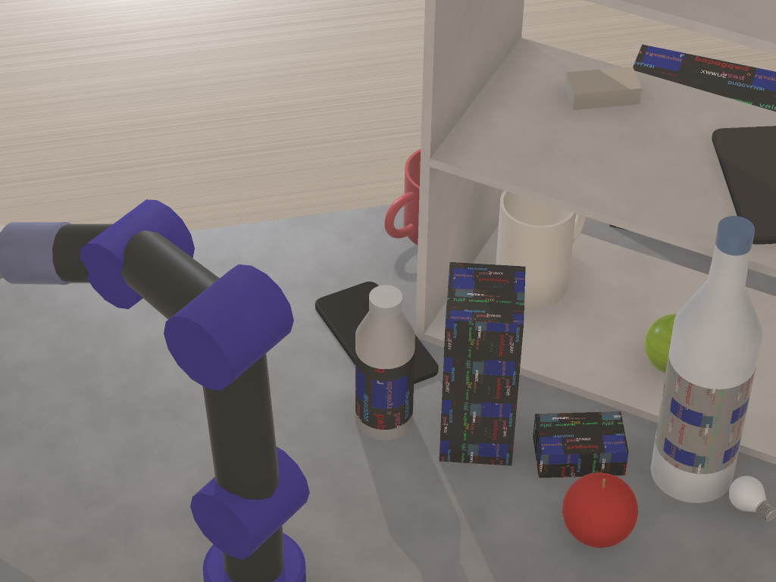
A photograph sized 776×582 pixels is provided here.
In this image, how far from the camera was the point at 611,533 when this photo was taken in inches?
64.95

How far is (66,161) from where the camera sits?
2293 millimetres

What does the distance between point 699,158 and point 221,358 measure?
0.545 m

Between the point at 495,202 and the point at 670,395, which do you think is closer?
the point at 670,395

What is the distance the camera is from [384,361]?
1703 millimetres

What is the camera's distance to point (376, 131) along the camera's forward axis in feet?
7.759

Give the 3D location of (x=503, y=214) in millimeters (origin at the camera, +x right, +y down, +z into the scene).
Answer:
(112, -75, 1840)

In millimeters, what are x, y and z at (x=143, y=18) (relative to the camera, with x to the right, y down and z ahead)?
(-281, -314, 2177)

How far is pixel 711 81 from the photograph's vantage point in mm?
1867

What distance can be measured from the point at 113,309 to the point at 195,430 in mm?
189

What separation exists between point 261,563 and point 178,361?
0.764 ft

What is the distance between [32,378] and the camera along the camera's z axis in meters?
1.830

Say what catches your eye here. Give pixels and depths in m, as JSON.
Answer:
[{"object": "bottle", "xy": [384, 367], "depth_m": 1.709}, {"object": "box", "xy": [481, 362], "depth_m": 1.664}]

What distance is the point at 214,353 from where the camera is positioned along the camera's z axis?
4.598 feet

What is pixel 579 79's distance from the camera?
1.771m

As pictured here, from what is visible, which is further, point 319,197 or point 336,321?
point 319,197

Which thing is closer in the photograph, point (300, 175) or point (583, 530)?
point (583, 530)

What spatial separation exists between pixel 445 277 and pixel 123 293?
1.247 feet
